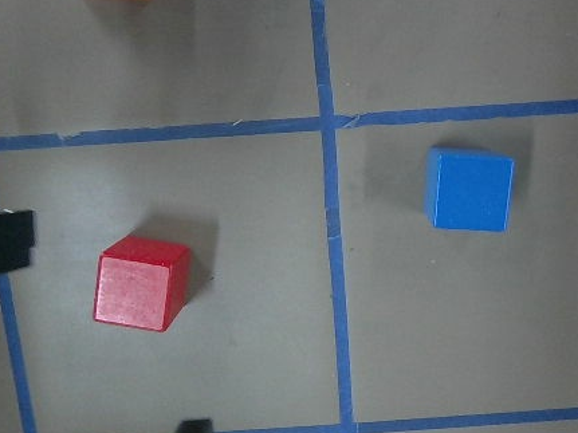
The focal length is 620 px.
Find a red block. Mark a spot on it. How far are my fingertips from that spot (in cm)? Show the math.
Where the fingertips would meet: pixel (399, 429), depth ≈ 16.0 cm
Red block: pixel (141, 288), depth ≈ 41.2 cm
Forward = object depth − fingertip depth = 41.2 − 16.0 = 25.2 cm
Right of the fingertips ≈ -15.2 cm
Down from the fingertips ≈ -0.2 cm
Straight-line distance = √(forward² + right² + down²) = √(25.2² + (-15.2)² + (-0.2)²) = 29.4 cm
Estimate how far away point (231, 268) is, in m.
0.46
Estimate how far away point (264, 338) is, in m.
0.47
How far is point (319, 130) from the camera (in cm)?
44.5
